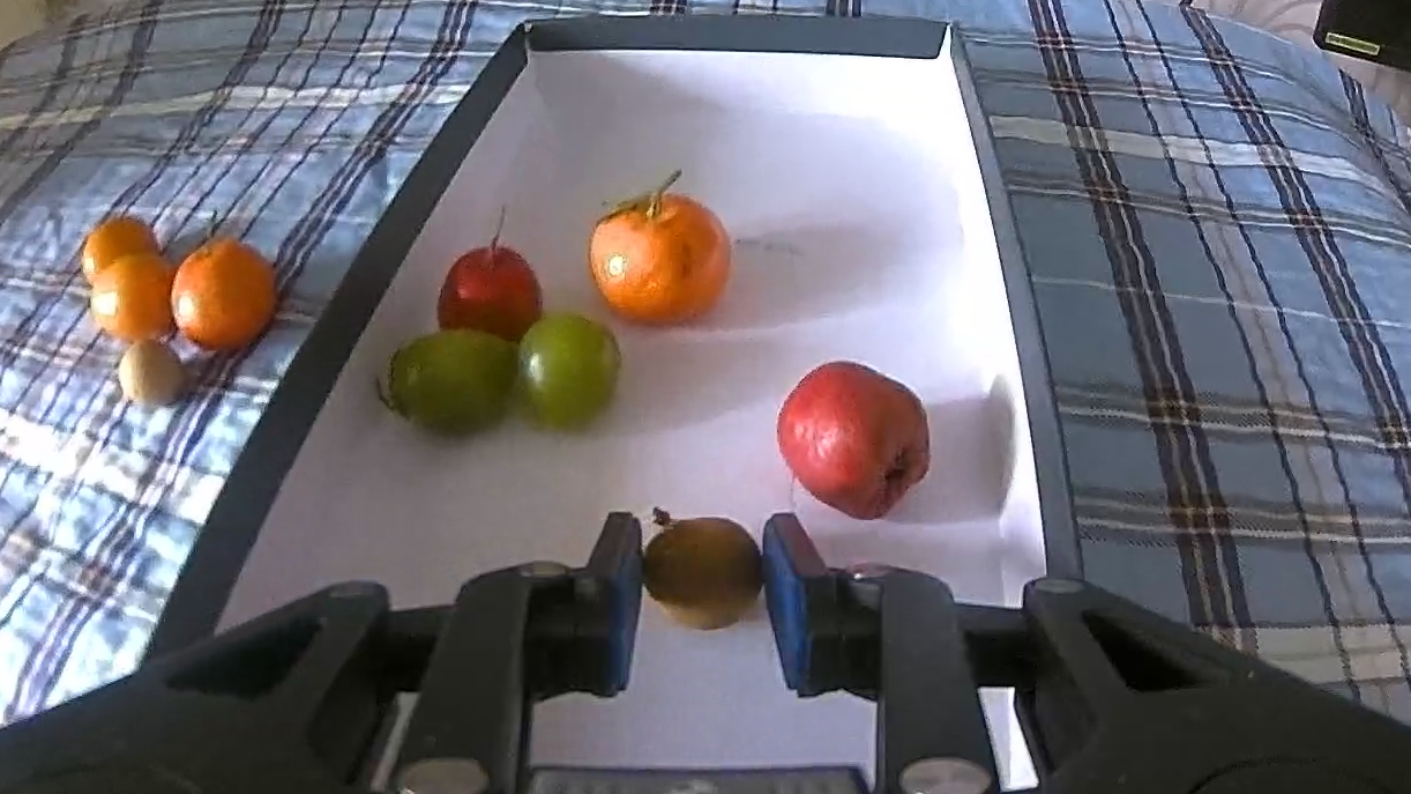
Operator: Is the breadth of the red apple smaller than 0.8 inches?
Options: Yes | No
Robot: No
Operator: Pick the nearer of the red apple and the small brown-yellow fruit @ (701, 572).
Options: the small brown-yellow fruit | the red apple
Robot: the small brown-yellow fruit
Operator: What's the depth to the small red fruit @ (490, 291)?
Options: 5 inches | 3 inches | 9 inches | 15 inches
Robot: 9 inches
